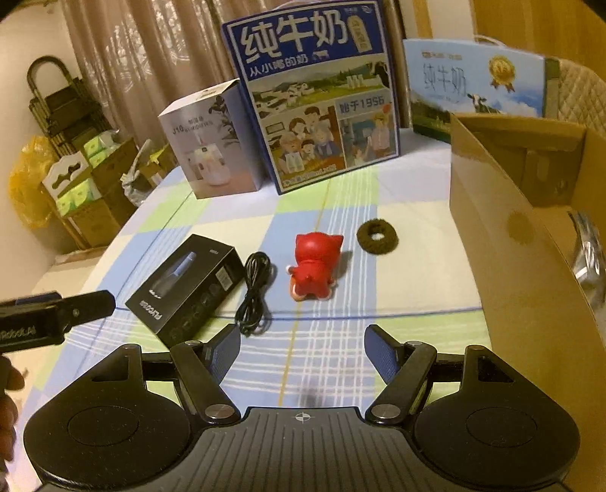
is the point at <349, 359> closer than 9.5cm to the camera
No
